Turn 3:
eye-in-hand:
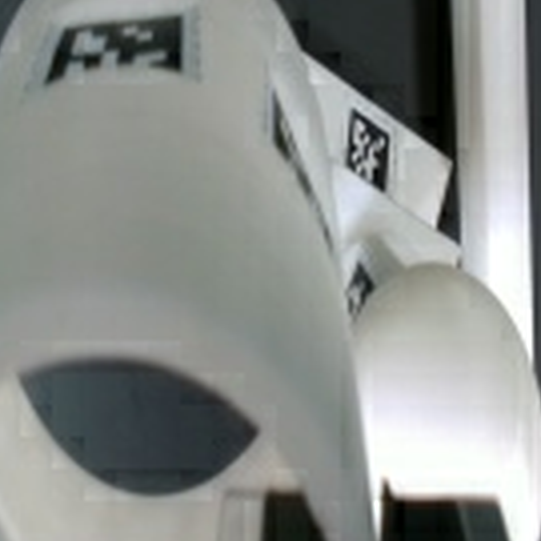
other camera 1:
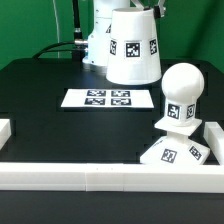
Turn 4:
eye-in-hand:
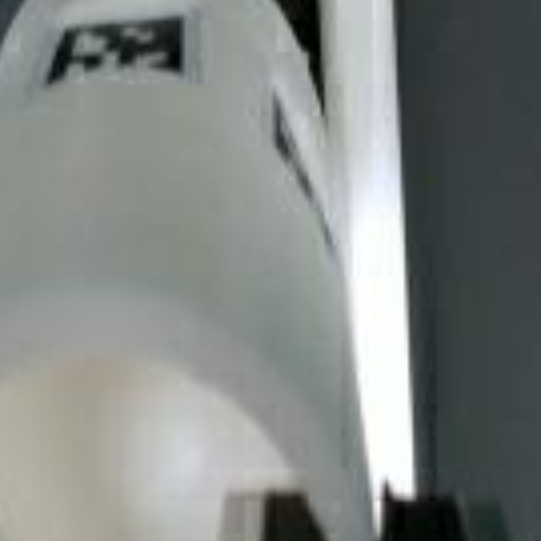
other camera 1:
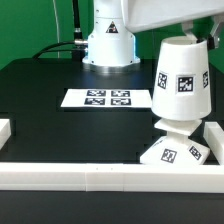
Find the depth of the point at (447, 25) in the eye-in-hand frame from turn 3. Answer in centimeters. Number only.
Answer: 28.9
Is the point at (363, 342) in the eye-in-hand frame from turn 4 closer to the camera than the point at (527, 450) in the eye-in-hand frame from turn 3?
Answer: Nope
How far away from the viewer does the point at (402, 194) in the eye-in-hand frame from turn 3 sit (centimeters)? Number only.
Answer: 28.6
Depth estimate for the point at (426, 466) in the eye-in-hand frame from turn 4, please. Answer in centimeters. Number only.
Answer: 28.2
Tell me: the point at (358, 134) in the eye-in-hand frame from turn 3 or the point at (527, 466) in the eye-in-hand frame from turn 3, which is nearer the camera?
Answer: point at (527, 466) in the eye-in-hand frame from turn 3
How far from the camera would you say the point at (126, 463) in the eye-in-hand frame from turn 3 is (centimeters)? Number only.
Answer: 29.9
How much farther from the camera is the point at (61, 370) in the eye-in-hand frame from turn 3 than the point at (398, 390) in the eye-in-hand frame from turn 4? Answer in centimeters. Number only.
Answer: 4.9
